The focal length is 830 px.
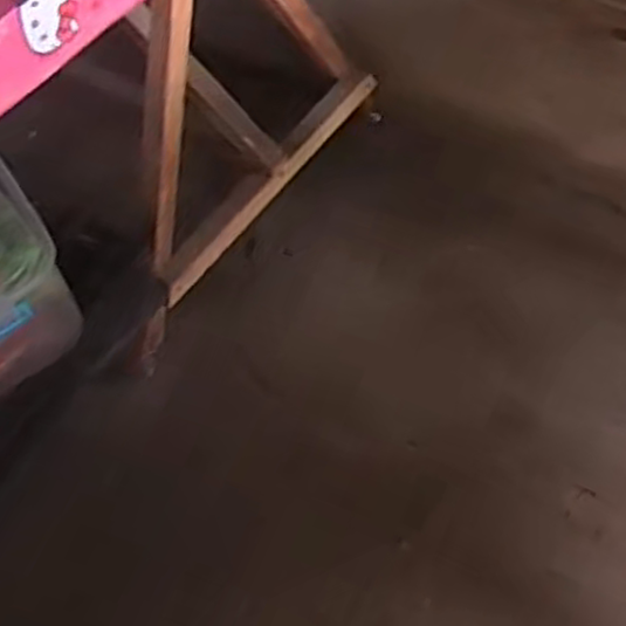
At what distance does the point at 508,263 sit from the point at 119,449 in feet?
2.773

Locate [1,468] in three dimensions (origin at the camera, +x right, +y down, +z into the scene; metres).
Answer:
(-0.474, 0.234, 1.288)

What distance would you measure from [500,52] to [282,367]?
81.3 centimetres

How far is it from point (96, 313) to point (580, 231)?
3.328 feet

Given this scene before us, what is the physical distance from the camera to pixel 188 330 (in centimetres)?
157.3

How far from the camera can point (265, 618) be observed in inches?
53.47

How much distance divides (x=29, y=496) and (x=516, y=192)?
1.159m

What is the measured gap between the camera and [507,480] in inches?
55.12

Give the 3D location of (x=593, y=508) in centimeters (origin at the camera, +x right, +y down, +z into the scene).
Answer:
(44.6, 30.6, 136.4)

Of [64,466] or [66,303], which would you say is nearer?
[66,303]

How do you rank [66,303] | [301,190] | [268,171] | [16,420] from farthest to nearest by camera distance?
1. [301,190]
2. [268,171]
3. [16,420]
4. [66,303]

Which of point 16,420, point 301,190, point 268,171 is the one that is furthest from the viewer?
point 301,190

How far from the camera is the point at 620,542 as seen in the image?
1.336m

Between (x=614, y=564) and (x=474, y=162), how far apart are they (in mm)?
878

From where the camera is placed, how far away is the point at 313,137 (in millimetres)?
1595

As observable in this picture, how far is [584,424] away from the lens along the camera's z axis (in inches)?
56.53

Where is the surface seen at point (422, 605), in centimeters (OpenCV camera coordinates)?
(16.8, 44.4, 133.1)

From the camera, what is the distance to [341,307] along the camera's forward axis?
5.405 ft

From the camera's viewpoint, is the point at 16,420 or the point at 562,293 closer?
the point at 16,420

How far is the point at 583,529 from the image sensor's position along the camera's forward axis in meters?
1.350

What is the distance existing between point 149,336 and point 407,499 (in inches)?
20.75

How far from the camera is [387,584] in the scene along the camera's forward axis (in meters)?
1.356
